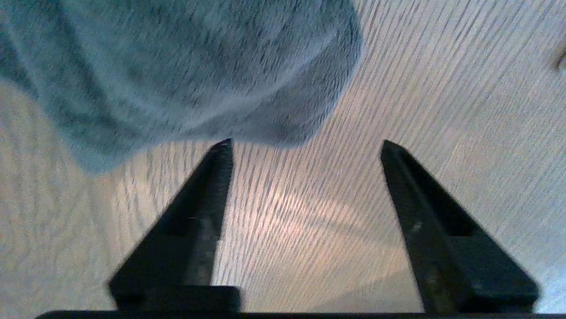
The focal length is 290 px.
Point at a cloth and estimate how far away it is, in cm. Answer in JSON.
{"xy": [185, 67], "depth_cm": 13.1}
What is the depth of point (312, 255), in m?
0.277
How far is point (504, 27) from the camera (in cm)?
15.8
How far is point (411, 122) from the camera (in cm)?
19.4
